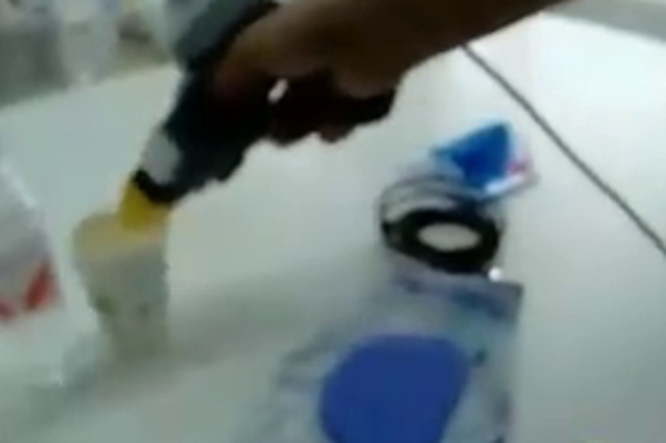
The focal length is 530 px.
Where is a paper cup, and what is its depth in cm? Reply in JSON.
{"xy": [122, 263], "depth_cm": 30.2}
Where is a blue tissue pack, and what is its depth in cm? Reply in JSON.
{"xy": [370, 441], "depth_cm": 25.4}
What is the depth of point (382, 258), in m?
0.425
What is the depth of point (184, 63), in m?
0.278
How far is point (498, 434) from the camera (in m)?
0.257
